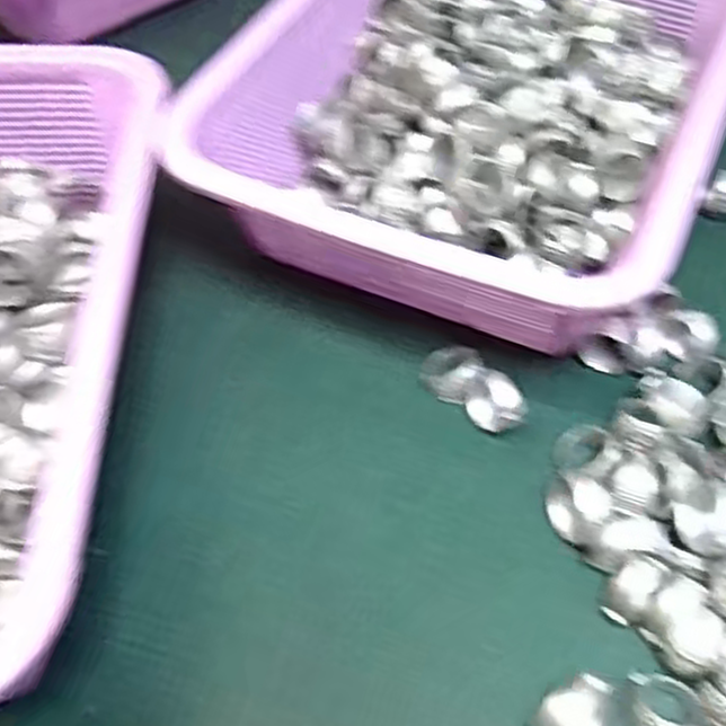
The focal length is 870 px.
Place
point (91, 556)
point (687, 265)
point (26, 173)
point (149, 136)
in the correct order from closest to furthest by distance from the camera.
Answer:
point (91, 556), point (149, 136), point (26, 173), point (687, 265)

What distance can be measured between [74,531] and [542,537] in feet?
0.56

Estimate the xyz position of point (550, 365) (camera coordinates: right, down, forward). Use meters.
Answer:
(0.087, 0.001, 0.395)

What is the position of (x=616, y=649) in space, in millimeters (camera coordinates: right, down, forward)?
(91, 103, 308)

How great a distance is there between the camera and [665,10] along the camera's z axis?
19.36 inches

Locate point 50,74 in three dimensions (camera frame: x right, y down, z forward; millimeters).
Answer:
(-146, -136, 429)

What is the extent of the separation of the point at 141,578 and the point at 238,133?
20.3cm

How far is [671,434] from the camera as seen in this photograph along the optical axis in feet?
1.14

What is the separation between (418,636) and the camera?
32.2 centimetres

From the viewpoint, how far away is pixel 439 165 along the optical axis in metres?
0.42

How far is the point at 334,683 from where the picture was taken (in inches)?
12.45

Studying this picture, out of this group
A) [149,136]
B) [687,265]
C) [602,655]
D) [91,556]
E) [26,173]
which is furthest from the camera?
[687,265]

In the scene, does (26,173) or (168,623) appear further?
(26,173)

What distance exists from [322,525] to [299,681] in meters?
0.06

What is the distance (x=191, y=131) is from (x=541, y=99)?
0.17 meters

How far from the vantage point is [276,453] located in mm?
373

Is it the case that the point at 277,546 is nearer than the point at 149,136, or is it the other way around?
the point at 277,546

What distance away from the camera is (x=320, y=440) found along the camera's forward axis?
1.241 ft

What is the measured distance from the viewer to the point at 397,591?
1.094 feet

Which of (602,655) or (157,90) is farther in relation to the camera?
(157,90)

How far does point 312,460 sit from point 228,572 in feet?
0.19

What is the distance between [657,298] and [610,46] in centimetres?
14.9

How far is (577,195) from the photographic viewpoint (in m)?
0.41
